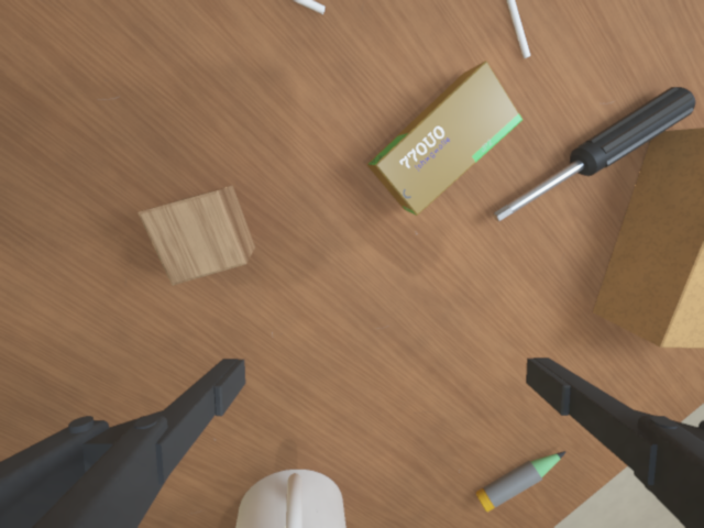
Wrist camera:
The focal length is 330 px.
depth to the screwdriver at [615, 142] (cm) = 20
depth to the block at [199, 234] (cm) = 17
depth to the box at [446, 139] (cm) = 18
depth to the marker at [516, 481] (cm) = 29
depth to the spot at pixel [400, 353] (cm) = 25
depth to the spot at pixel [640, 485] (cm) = 130
